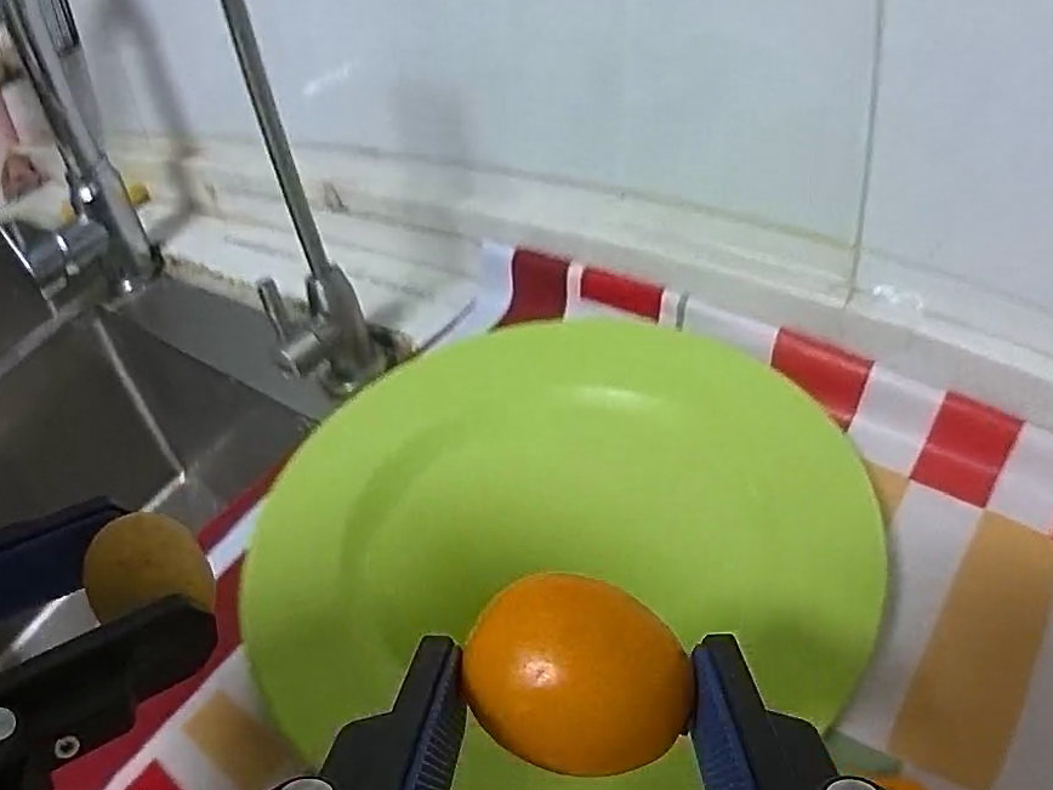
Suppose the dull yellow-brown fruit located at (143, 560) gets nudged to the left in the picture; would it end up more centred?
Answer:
no
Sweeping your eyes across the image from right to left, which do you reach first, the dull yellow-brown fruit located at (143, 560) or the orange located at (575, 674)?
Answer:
the orange
